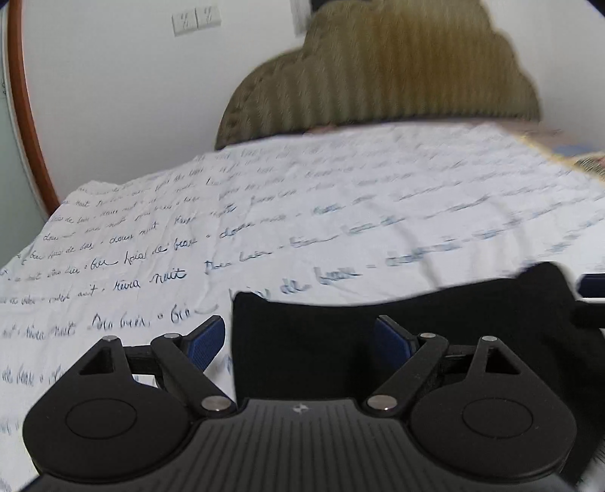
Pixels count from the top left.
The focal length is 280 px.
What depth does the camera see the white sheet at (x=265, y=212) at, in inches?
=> ~14.7 in
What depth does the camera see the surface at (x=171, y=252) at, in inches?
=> ~12.8 in
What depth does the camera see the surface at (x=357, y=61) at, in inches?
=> ~34.7 in
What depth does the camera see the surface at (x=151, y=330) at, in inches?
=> ~8.8 in
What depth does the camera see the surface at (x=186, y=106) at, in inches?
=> ~34.5 in
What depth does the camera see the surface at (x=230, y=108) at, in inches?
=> ~35.1 in
